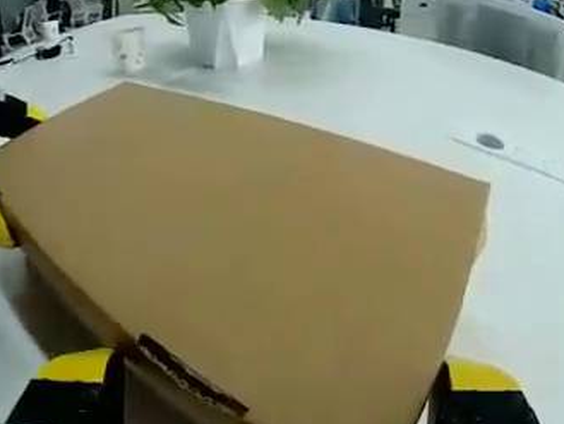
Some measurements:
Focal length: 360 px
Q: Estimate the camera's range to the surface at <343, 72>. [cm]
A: 58.6 centimeters.
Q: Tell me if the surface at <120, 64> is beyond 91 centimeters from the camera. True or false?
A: False.
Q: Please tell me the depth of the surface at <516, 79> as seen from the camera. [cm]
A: 64.7 centimeters.
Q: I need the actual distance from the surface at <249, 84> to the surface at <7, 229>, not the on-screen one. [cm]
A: 44.6 centimeters.
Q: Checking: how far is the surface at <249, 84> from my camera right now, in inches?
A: 21.0 inches.
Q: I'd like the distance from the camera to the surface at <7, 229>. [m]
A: 0.149 meters.
